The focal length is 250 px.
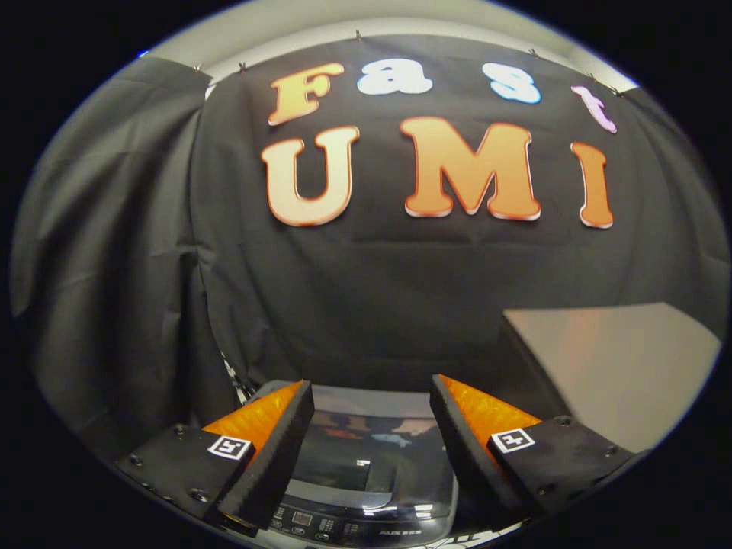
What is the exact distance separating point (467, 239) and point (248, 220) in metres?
0.644

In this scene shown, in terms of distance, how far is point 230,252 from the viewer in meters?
0.722

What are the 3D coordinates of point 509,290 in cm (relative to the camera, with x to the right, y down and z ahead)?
(37.3, 4.3, 57.3)

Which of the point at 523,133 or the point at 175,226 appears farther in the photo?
the point at 175,226

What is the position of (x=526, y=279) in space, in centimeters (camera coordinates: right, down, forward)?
(41.8, 1.0, 55.7)

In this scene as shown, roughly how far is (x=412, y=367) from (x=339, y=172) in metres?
0.661

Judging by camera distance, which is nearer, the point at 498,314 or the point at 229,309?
the point at 498,314

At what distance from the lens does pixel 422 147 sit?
55.2 centimetres

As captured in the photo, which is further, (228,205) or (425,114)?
(228,205)

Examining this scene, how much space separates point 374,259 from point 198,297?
565 mm

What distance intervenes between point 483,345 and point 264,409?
65.6cm

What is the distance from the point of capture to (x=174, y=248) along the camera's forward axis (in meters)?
0.585

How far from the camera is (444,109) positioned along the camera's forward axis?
0.522 metres

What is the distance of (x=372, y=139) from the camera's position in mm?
581

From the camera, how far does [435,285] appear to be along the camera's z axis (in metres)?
0.616

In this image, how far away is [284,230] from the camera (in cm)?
69.1

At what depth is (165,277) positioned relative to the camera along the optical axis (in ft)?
1.832
